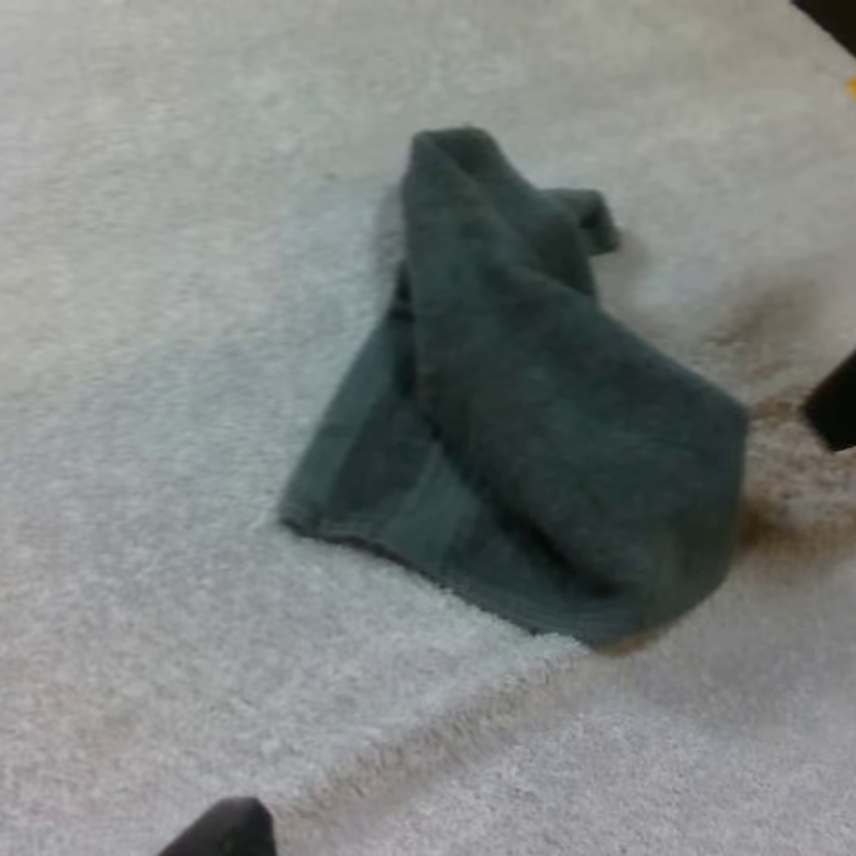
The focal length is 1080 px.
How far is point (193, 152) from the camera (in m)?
0.47
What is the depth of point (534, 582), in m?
0.39
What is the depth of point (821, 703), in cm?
40.3
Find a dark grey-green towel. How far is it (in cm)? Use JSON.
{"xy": [507, 446], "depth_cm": 40.3}
